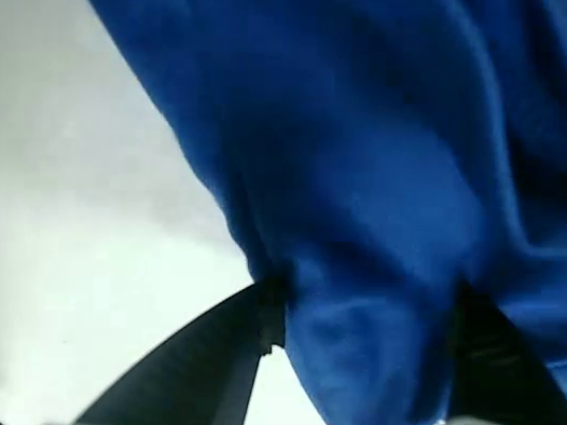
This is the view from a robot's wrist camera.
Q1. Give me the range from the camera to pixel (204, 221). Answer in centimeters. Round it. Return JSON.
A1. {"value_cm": 13}

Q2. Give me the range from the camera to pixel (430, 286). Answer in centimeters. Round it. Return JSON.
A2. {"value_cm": 13}

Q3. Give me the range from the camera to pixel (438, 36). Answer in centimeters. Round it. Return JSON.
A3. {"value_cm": 10}

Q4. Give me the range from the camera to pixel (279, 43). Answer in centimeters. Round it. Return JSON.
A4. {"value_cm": 11}

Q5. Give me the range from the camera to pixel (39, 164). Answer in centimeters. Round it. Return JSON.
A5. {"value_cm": 14}

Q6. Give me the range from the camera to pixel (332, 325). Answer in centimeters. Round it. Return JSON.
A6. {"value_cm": 13}

